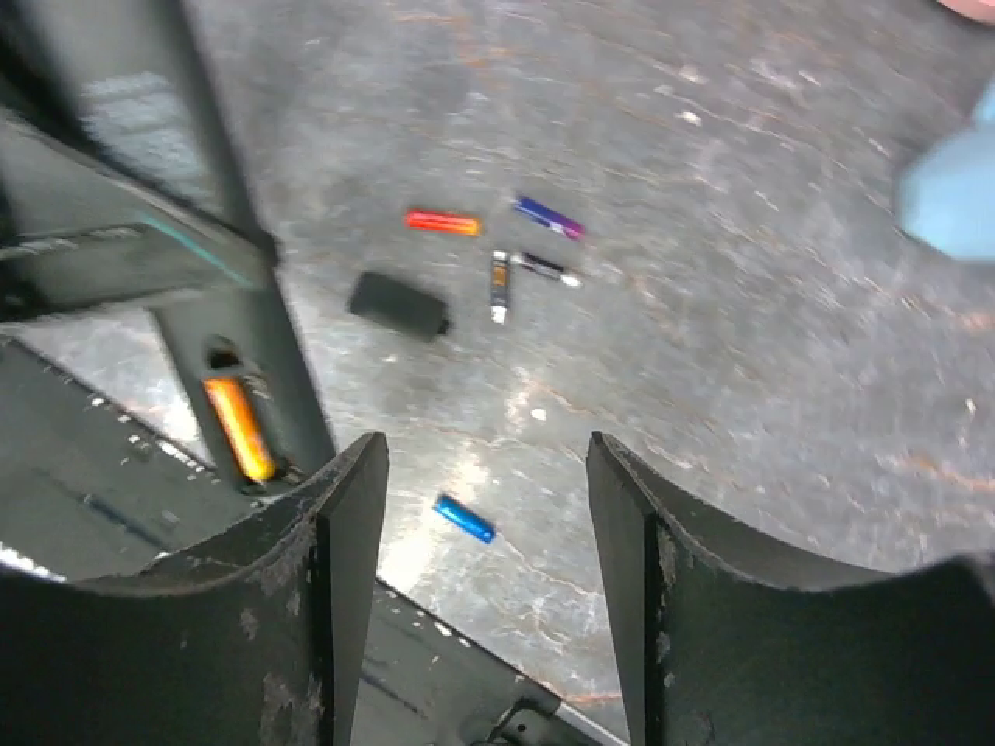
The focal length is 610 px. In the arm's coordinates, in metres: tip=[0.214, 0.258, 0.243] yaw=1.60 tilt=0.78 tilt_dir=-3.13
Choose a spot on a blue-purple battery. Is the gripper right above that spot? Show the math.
Blue-purple battery: at (530, 209)
Where the gripper would land: (478, 365)
Gap right in the picture ≈ 0.032 m
Gap up in the picture ≈ 0.094 m
Picture right, in the arm's axes = (cos(yaw), sin(yaw)) = (cos(1.60), sin(1.60)) = (-0.029, 1.000)
Picture up, in the arm's axes = (-sin(yaw), cos(yaw)) = (-1.000, -0.029)
Move = gap right × picture right + gap up × picture up = 0.032 × (-0.029, 1.000) + 0.094 × (-1.000, -0.029) = (-0.095, 0.029) m
Goal = tip + move = (0.214, 0.258) + (-0.095, 0.029) = (0.119, 0.287) m
Length of the move = √((-0.095)² + 0.029²) = 0.099 m
Lined up (within 0.02 m)? 0.099 ≥ 0.02, so no
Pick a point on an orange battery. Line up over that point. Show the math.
Orange battery: at (426, 221)
Where the gripper would land: (478, 365)
Gap right in the picture ≈ -0.029 m
Gap up in the picture ≈ 0.087 m
Picture right, in the arm's axes = (cos(yaw), sin(yaw)) = (cos(1.60), sin(1.60)) = (-0.029, 1.000)
Picture up, in the arm's axes = (-sin(yaw), cos(yaw)) = (-1.000, -0.029)
Move = gap right × picture right + gap up × picture up = -0.029 × (-0.029, 1.000) + 0.087 × (-1.000, -0.029) = (-0.086, -0.032) m
Goal = tip + move = (0.214, 0.258) + (-0.086, -0.032) = (0.128, 0.226) m
Length of the move = √((-0.086)² + (-0.032)²) = 0.092 m
Lined up before moving (within 0.02 m)? 0.092 ≥ 0.02, so no
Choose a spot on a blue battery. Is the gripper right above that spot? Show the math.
Blue battery: at (457, 513)
Where the gripper would land: (478, 365)
Gap right in the picture ≈ -0.014 m
Gap up in the picture ≈ -0.095 m
Picture right, in the arm's axes = (cos(yaw), sin(yaw)) = (cos(1.60), sin(1.60)) = (-0.029, 1.000)
Picture up, in the arm's axes = (-sin(yaw), cos(yaw)) = (-1.000, -0.029)
Move = gap right × picture right + gap up × picture up = -0.014 × (-0.029, 1.000) + (-0.095) × (-1.000, -0.029) = (0.095, -0.011) m
Goal = tip + move = (0.214, 0.258) + (0.095, -0.011) = (0.309, 0.247) m
Length of the move = √(0.095² + (-0.011)²) = 0.096 m
Lined up (within 0.02 m)? 0.096 ≥ 0.02, so no
